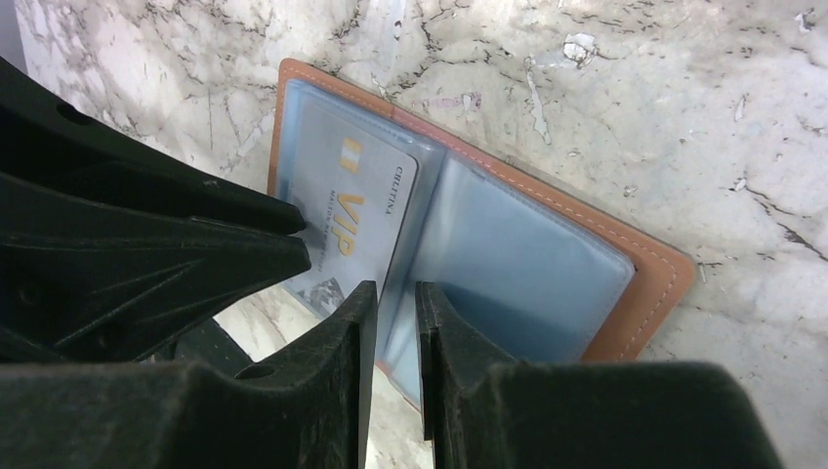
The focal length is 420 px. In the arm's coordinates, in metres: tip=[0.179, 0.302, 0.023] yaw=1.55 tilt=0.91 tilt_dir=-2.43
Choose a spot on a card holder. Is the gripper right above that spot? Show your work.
Card holder: pixel (567, 285)
Going straight down, the gripper lands at: (408, 284)
Gap right in the image ≈ 0.057 m
Gap up in the image ≈ 0.014 m
Image right, in the arm's axes = (cos(yaw), sin(yaw)) = (cos(1.55), sin(1.55)) = (0.021, 1.000)
Image up, in the arm's axes = (-sin(yaw), cos(yaw)) = (-1.000, 0.021)
Move = gap right · image right + gap up · image up = 0.057 · (0.021, 1.000) + 0.014 · (-1.000, 0.021) = (-0.013, 0.057) m
New position = tip + move = (0.179, 0.302) + (-0.013, 0.057) = (0.166, 0.359) m
Distance to move = √((-0.013)² + 0.057²) = 0.058 m
Lined up (within 0.02 m)? 0.058 ≥ 0.02, so no
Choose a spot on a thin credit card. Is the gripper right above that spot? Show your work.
Thin credit card: pixel (351, 180)
Going straight down, the gripper lands at: (408, 284)
Gap right in the image ≈ -0.021 m
Gap up in the image ≈ 0.038 m
Image right, in the arm's axes = (cos(yaw), sin(yaw)) = (cos(1.55), sin(1.55)) = (0.021, 1.000)
Image up, in the arm's axes = (-sin(yaw), cos(yaw)) = (-1.000, 0.021)
Move = gap right · image right + gap up · image up = -0.021 · (0.021, 1.000) + 0.038 · (-1.000, 0.021) = (-0.038, -0.020) m
New position = tip + move = (0.179, 0.302) + (-0.038, -0.020) = (0.141, 0.282) m
Distance to move = √((-0.038)² + (-0.020)²) = 0.043 m
Lined up (within 0.02 m)? 0.043 ≥ 0.02, so no
